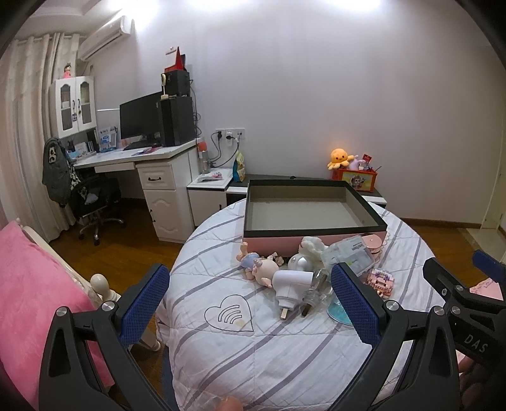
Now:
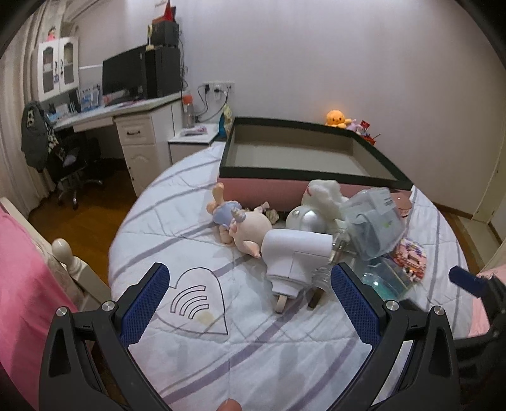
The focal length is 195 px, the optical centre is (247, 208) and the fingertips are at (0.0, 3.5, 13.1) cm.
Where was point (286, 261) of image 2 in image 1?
[286, 288]
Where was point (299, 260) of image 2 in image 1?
[294, 287]
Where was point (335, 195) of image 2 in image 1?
[318, 246]
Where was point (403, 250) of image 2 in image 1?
[372, 277]
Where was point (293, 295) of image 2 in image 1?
[291, 308]
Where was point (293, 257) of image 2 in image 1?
[290, 286]
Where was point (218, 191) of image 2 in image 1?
[244, 247]
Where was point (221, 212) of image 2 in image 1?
[246, 260]
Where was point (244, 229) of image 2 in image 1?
[261, 270]
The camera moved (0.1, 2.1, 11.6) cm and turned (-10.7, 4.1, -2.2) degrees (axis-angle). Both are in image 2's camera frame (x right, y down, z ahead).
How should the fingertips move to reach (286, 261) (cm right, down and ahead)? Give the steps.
Same point in image 1: (286, 288)
Lens distortion: too large to triangulate
Depth by eye ≈ 14.1 cm
Right of the camera ≈ 2.9 cm
Down from the camera ≈ 4.0 cm
Offset = (right, down, depth) - fingertips = (2.9, 4.0, 14.1) - (0.0, 3.5, 13.1) = (2.9, 0.5, 1.0) cm
Between the fingers? maybe
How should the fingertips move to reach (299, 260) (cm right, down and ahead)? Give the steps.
Same point in image 1: (294, 287)
Lens distortion: too large to triangulate
Depth by eye ≈ 13.8 cm
Right of the camera ≈ 3.9 cm
Down from the camera ≈ 3.9 cm
Offset = (right, down, depth) - fingertips = (3.9, 3.9, 13.8) - (0.0, 3.5, 13.1) = (3.9, 0.4, 0.7) cm
Between the fingers? maybe
